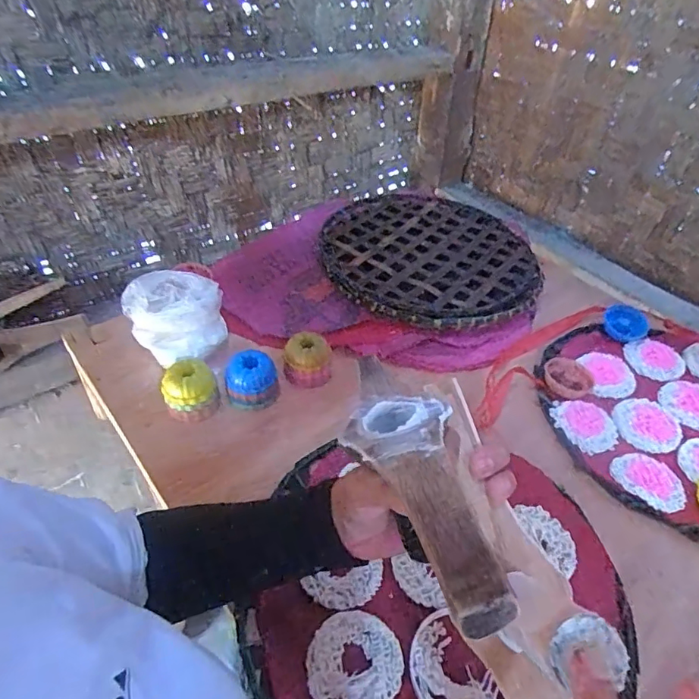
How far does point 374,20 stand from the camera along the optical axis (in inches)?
38.01

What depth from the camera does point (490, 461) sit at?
0.321 meters

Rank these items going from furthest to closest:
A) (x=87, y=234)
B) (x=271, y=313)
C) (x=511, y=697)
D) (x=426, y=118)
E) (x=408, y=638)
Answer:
(x=426, y=118) → (x=87, y=234) → (x=271, y=313) → (x=408, y=638) → (x=511, y=697)

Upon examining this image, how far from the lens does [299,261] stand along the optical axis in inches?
31.98

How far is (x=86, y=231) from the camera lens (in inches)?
34.31

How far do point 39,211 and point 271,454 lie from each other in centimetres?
59.3

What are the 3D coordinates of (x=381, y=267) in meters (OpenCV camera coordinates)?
(0.049, -0.124, 0.760)

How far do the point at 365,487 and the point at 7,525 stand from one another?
0.644 feet

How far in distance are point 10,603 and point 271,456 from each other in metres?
0.335

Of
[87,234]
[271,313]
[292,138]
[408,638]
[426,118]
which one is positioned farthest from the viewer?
[426,118]

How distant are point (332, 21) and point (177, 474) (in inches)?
33.24

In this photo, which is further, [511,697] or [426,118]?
[426,118]

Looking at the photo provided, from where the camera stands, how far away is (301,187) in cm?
106.2

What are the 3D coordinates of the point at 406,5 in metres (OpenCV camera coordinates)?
(0.110, -0.661, 0.969)

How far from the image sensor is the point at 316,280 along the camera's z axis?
756 mm

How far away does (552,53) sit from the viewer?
3.110 feet

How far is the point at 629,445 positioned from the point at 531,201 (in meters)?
0.662

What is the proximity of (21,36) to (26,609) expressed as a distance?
791mm

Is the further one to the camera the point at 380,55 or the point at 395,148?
the point at 395,148

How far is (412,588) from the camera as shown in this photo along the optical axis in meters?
0.462

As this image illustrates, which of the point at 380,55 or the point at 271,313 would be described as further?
the point at 380,55

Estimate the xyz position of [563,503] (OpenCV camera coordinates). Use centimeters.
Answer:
(22.3, 16.0, 52.4)

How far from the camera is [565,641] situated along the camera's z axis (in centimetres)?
20.8
